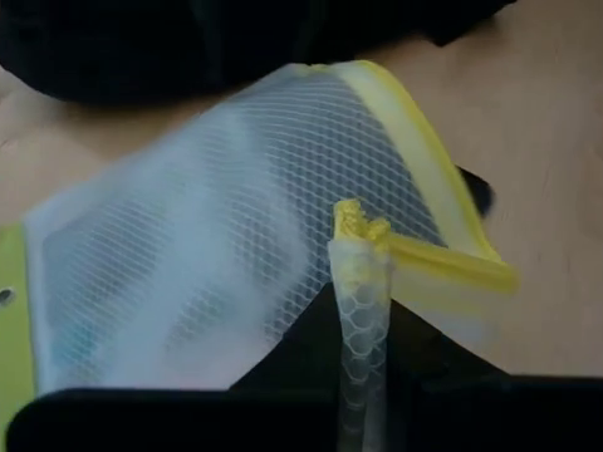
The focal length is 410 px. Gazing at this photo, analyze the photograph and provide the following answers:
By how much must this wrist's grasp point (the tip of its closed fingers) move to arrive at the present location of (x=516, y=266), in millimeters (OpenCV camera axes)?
(92, -1, 83)

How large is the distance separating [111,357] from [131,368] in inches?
0.60

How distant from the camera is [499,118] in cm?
24.2

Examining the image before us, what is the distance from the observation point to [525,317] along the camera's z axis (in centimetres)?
17.9

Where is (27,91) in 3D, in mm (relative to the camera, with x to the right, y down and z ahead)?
(-240, -118, 354)

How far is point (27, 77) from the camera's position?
299mm

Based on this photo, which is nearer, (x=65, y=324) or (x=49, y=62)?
(x=65, y=324)

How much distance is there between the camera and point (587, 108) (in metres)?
0.235

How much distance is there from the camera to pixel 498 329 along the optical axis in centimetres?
17.8

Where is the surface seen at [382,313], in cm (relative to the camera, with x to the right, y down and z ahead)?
(1.6, 1.8, 8.2)

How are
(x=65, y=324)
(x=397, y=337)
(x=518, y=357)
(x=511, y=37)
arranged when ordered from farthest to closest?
1. (x=511, y=37)
2. (x=65, y=324)
3. (x=518, y=357)
4. (x=397, y=337)

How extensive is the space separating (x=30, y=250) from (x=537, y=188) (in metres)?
0.300

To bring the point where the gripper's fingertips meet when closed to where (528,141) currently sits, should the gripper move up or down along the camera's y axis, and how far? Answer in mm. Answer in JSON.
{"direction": "up", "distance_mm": 68}

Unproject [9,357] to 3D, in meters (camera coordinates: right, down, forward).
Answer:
(-0.157, 0.071, 0.216)

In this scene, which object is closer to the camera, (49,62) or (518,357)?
(518,357)

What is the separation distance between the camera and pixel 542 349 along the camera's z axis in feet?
0.560

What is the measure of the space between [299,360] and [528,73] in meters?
0.270

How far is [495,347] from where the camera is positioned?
17.5 cm

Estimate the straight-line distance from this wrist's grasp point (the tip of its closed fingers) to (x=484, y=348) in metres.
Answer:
0.101

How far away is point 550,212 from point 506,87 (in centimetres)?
9.6

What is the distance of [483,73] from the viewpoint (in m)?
0.265

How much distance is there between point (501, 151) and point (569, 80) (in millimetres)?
73

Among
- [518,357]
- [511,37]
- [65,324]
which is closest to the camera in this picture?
[518,357]

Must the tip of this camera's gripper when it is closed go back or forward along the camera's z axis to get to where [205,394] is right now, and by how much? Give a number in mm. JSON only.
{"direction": "back", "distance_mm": 75}

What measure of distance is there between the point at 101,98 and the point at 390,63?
21.2cm

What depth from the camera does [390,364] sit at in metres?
0.070
